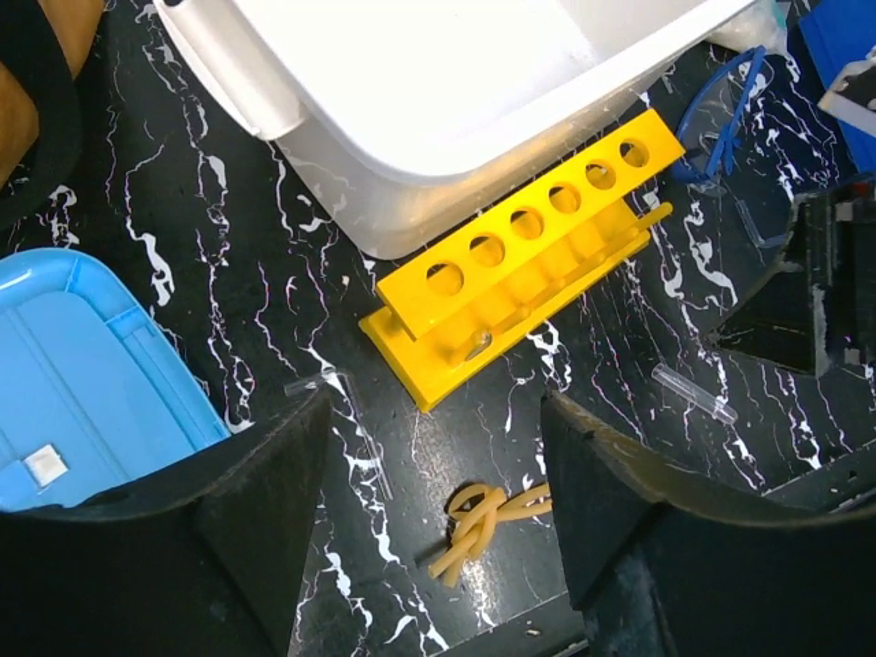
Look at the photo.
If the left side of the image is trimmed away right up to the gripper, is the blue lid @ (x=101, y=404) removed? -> Yes.
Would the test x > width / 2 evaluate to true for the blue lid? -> No.
